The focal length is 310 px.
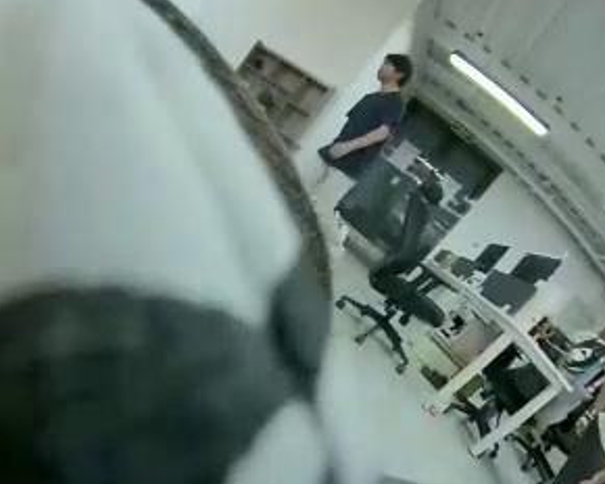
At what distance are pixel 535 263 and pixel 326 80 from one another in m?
2.197

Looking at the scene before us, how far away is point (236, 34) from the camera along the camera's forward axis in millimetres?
2802

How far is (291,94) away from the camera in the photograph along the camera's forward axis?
270.1cm

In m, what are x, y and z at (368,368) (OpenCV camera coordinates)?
(0.374, 0.682, 1.632)

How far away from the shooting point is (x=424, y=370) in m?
2.358

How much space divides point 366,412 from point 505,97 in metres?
3.157

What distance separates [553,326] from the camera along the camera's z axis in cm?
153.7

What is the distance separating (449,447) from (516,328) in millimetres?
771

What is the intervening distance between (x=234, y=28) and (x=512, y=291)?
3243 millimetres

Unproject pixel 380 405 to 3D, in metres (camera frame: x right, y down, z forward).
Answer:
(0.390, 0.764, 1.359)

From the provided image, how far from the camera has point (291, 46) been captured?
2.717m

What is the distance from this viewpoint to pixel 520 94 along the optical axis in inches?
118.68

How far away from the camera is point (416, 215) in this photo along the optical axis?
6.783 feet

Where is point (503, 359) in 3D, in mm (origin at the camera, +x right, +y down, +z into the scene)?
(1564, 843, 2125)

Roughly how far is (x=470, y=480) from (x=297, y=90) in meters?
3.081

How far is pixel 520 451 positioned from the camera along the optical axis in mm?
2604

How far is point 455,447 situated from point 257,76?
3232 mm

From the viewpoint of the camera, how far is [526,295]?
5.752ft
